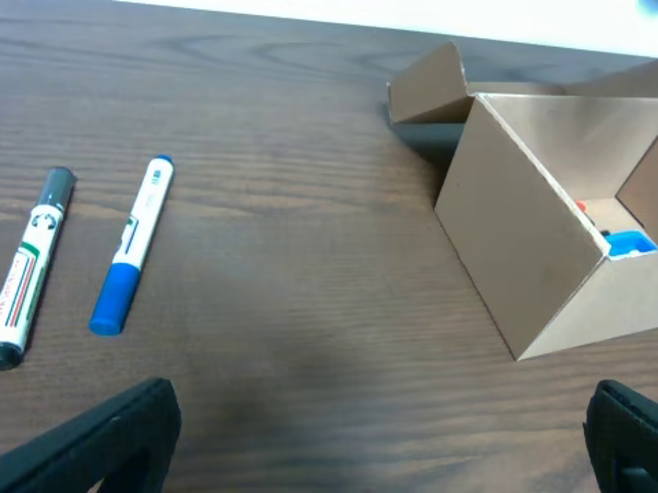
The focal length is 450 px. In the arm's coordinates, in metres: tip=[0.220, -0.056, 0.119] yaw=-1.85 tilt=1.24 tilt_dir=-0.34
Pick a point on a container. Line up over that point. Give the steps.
Container: at (540, 260)
Where the gripper would land: below the image
Error right in the image ≈ 0.100 m
Error up in the image ≈ 0.117 m
Image right, in the arm's axes = (cos(yaw), sin(yaw)) = (cos(-1.85), sin(-1.85)) = (-0.276, -0.961)
Image up, in the arm's axes = (-sin(yaw), cos(yaw)) = (0.961, -0.276)
Move = error right × image right + error up × image up = 0.100 × (-0.276, -0.961) + 0.117 × (0.961, -0.276) = (0.085, -0.128) m
Target = tip + move = (0.220, -0.056) + (0.085, -0.128) = (0.305, -0.184) m
Length of the move = √(0.085² + (-0.128)²) = 0.154 m
Already lined up (within 0.02 m)? 0.154 ≥ 0.02, so no
